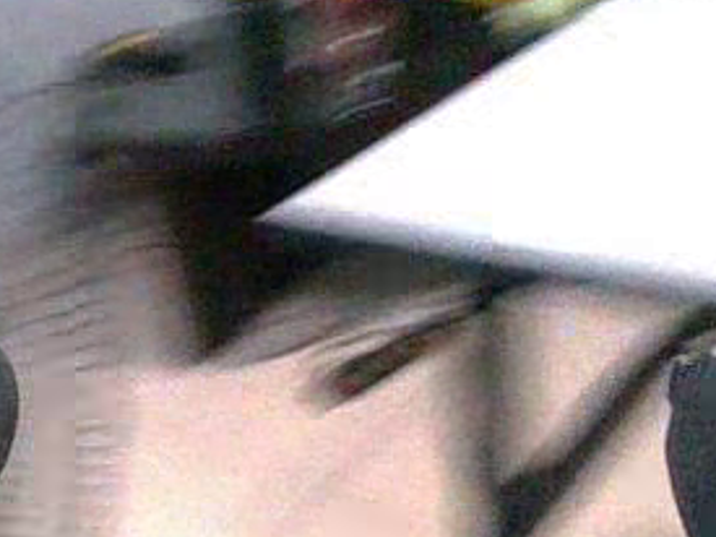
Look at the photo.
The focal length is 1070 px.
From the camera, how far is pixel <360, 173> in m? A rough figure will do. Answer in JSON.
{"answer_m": 0.59}
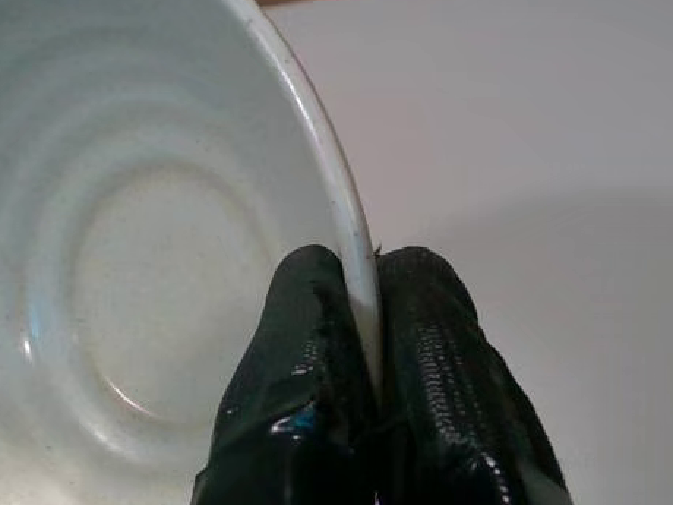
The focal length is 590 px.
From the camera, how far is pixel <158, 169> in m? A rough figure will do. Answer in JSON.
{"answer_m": 0.14}
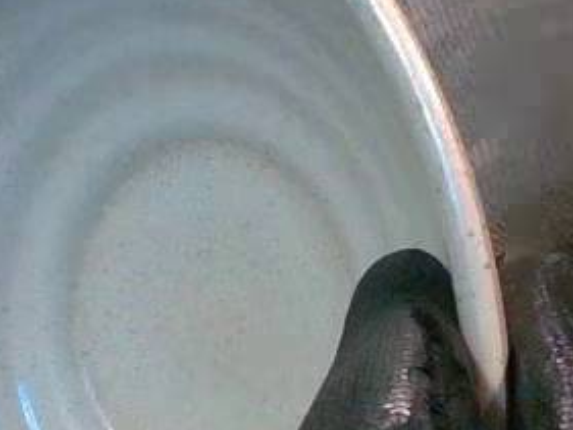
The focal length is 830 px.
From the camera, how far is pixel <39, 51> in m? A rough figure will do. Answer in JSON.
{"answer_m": 0.15}
